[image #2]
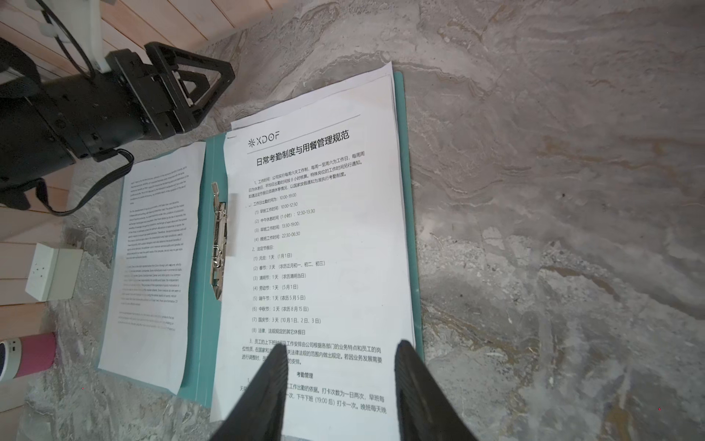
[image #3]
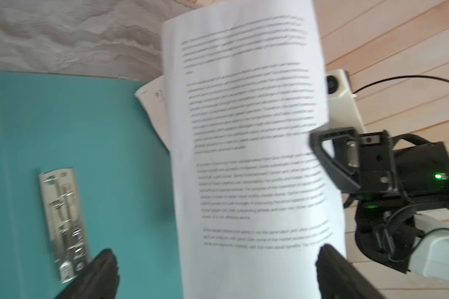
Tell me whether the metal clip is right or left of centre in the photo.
Left
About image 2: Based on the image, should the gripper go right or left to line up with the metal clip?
Left
